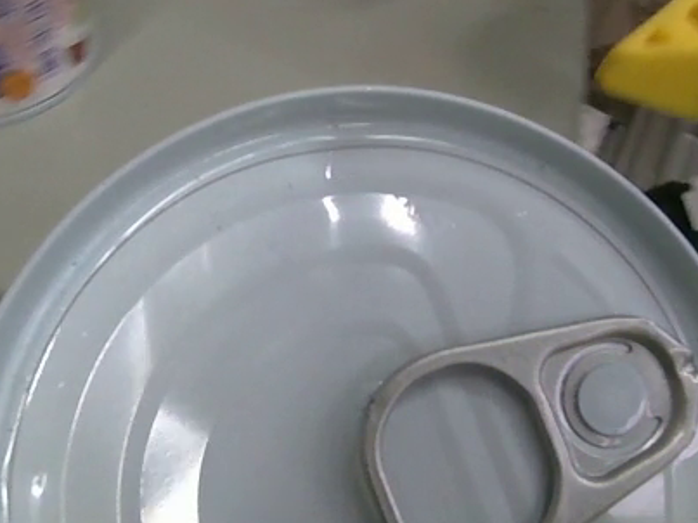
Input: I need the actual distance from the point at (556,251) to the point at (90,437), not the on-screen one. I need it in cm.
Output: 5.6
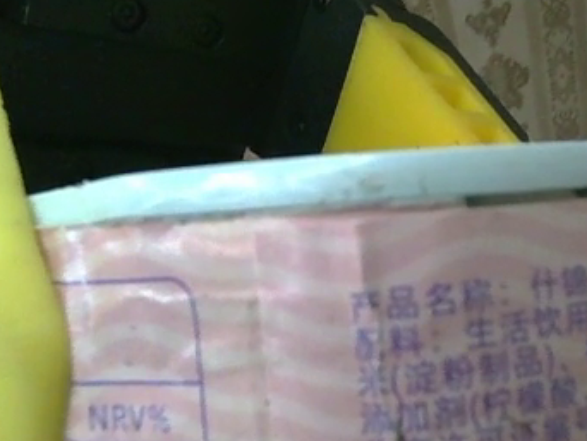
Input: I need the actual distance from the point at (122,386) to the point at (282,354), not the on-screen one. I need it in cm.
Output: 1.3
